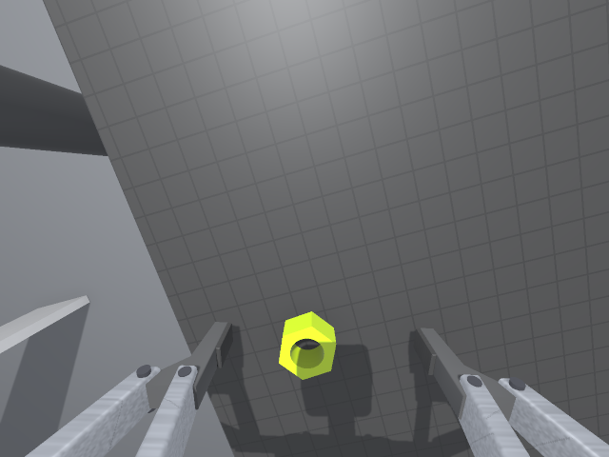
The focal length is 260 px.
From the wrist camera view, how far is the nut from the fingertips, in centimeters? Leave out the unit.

1.7

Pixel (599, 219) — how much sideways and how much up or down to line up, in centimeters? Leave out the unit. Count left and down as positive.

[-12.8, -5.6]

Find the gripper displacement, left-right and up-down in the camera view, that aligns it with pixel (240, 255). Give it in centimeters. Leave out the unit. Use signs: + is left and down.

[4.1, -3.7]

